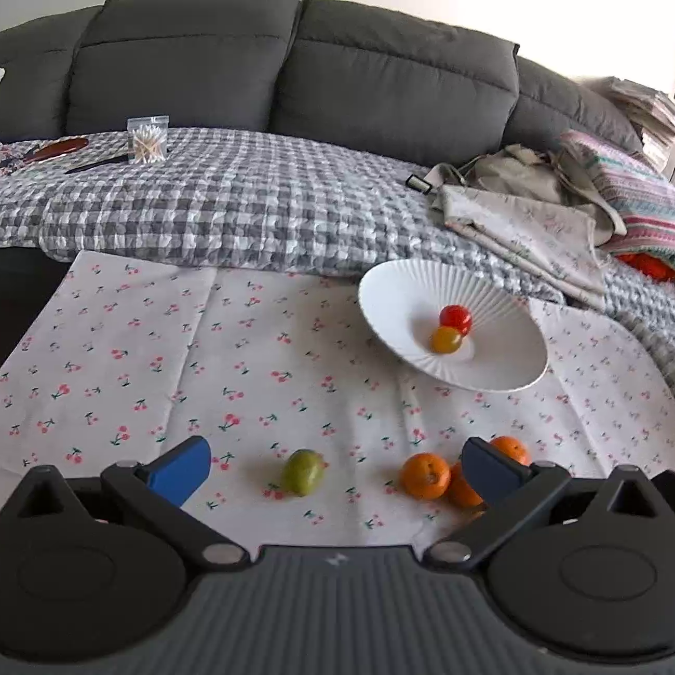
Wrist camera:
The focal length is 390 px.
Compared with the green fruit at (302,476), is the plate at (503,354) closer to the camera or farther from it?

Farther.

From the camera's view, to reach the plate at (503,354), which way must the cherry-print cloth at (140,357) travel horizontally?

Right.

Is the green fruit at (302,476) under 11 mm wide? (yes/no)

No.

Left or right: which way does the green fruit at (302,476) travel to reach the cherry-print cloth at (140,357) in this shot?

Left.

